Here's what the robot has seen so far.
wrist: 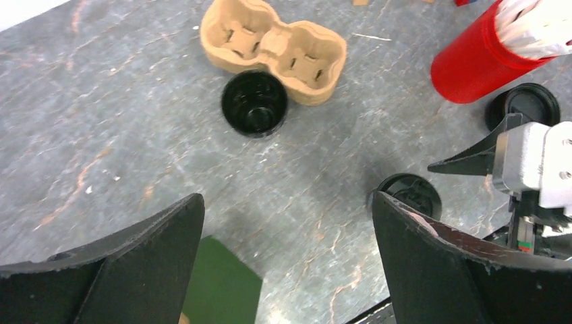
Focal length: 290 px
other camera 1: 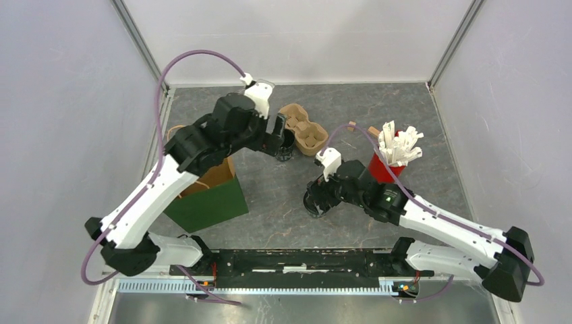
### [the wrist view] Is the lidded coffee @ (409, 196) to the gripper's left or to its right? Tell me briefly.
Going by the photo, right.

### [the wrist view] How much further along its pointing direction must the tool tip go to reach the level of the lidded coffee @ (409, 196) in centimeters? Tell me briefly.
About 13 centimetres.

